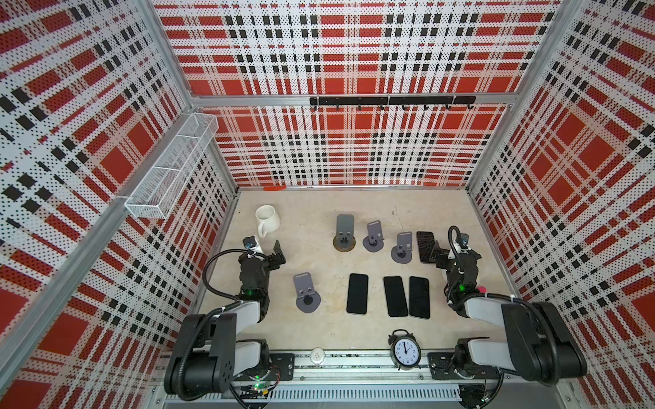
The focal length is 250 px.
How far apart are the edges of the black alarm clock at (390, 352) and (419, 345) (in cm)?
9.2
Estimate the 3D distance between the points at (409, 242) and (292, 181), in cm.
65.9
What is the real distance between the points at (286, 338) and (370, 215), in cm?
59.2
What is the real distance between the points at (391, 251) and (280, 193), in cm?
60.7
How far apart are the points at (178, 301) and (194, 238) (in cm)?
23.0
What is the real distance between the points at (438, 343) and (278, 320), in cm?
53.0
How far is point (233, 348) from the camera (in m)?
0.461
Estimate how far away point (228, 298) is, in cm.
64.9
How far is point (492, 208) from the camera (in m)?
1.107
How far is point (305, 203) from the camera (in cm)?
119.2
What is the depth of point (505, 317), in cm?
47.8
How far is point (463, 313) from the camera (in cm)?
66.4
